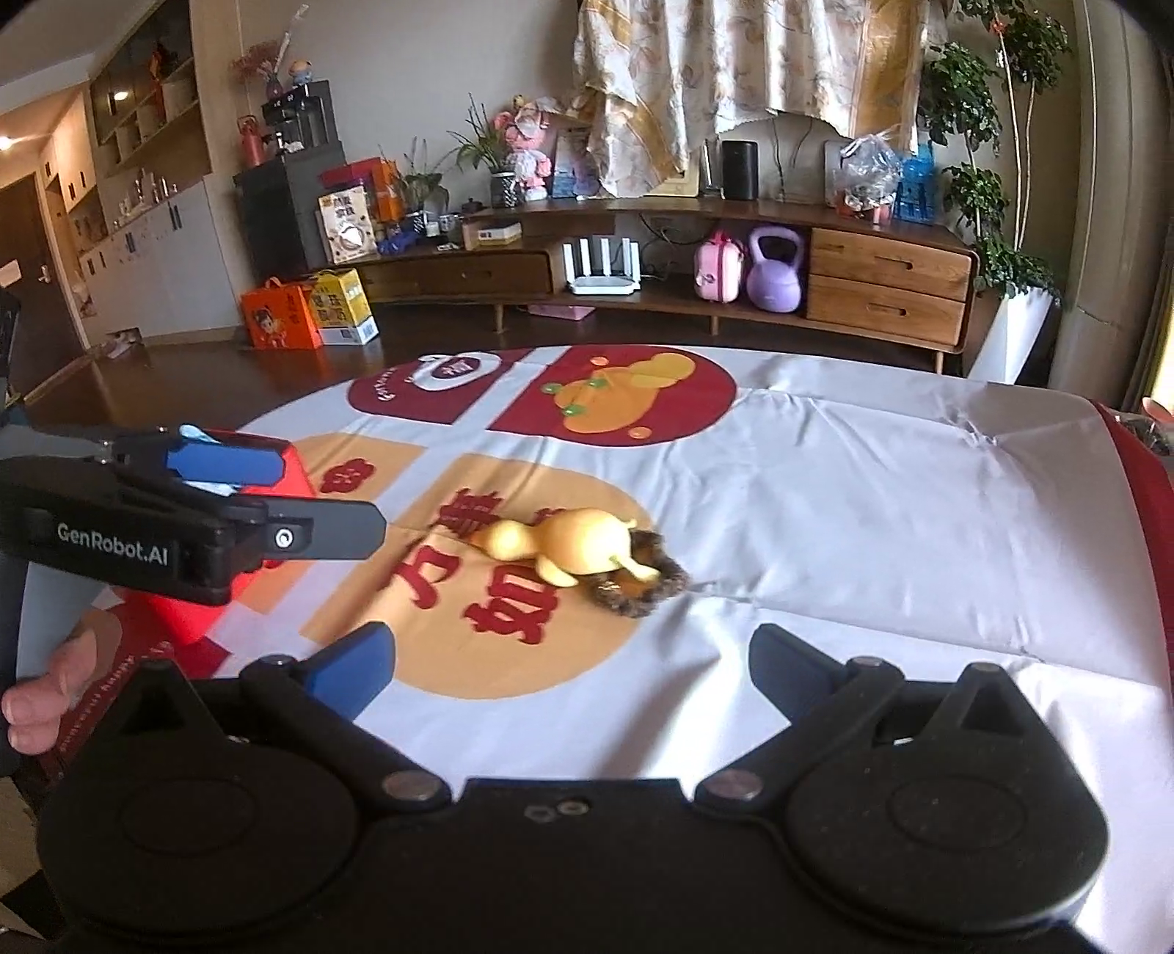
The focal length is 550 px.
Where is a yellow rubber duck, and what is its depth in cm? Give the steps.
Location: (585, 541)
Opposite edges: (561, 511), (566, 587)
Apparent size = √((566 - 561)² + (587 - 511)²) = 76 px
Actual size ≈ 4.7 cm
Depth = focal length × actual size / apparent size = 550 × 4.7 / 76 = 34.0 cm
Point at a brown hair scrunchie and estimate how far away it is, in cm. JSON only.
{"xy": [633, 601], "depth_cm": 31.1}
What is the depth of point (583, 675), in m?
0.295
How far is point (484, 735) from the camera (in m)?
0.268
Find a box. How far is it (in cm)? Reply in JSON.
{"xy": [279, 319], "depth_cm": 216.2}
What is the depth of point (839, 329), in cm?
146.8
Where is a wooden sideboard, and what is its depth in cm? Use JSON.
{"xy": [899, 282], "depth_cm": 129.7}
